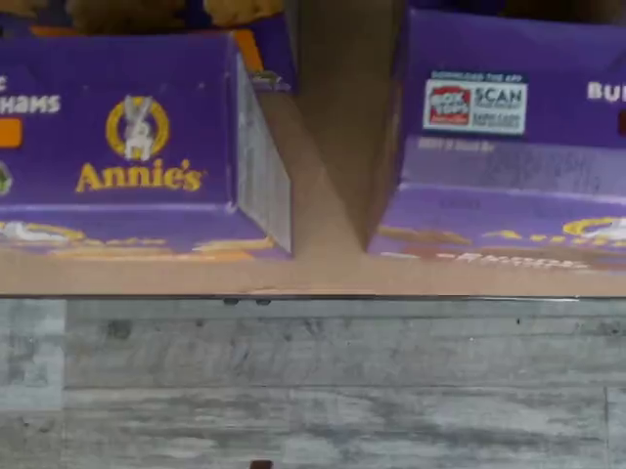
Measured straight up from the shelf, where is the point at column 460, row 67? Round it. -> It's 20 cm up.
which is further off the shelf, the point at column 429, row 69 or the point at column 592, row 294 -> It's the point at column 429, row 69.
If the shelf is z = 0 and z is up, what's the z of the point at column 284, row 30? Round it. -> Its height is 8 cm.
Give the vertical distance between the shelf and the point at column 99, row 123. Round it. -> Its height is 20 cm.
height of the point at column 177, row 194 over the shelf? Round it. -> Its height is 20 cm.
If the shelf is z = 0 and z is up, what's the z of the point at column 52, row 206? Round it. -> It's 20 cm up.
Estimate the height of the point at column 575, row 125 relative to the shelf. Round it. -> It's 20 cm up.
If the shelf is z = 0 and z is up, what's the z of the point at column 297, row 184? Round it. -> It's 0 cm up.
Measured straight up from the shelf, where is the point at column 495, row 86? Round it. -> It's 20 cm up.
